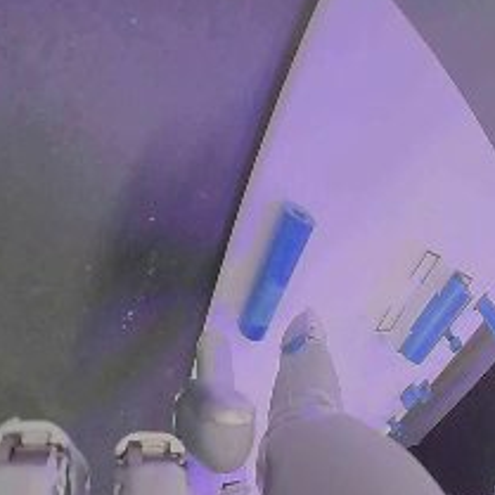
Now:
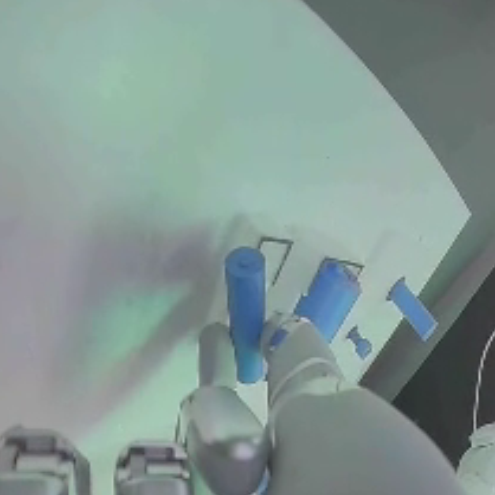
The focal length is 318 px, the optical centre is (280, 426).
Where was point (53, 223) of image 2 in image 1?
[334, 212]
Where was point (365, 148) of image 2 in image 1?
[482, 197]
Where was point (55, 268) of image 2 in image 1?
[323, 239]
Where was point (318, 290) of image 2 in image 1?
[448, 290]
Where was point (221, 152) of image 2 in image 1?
[416, 193]
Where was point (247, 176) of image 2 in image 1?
[423, 209]
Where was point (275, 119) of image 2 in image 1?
[444, 177]
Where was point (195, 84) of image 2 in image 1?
[416, 153]
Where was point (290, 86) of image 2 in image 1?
[455, 159]
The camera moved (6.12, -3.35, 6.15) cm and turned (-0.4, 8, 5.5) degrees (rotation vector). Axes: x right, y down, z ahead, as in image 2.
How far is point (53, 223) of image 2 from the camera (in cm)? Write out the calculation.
Match in image 1: (334, 212)
Lens distortion: too large to triangulate
Estimated depth ~ 6.8 cm
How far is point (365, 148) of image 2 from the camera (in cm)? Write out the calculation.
Match in image 1: (482, 197)
Lens distortion: too large to triangulate
Estimated depth ~ 12.7 cm
